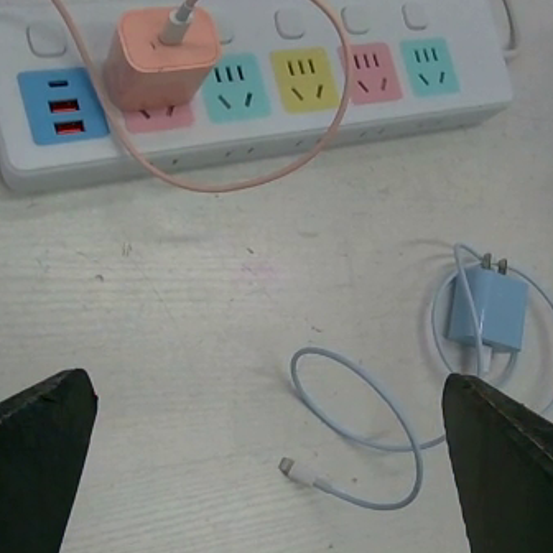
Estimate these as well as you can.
Prompt: which object is closer to the fingertips, the white power strip or the blue plug at (486, 310)? just the name please.
Response: the white power strip

Prompt: in this photo, which way does the pink plug at (157, 60) have to slide to end up at the blue plug at (486, 310): right or left?
Response: right

Prompt: With respect to the picture, does the blue plug at (486, 310) head down or up to reach the pink plug at (157, 60)?
Response: up

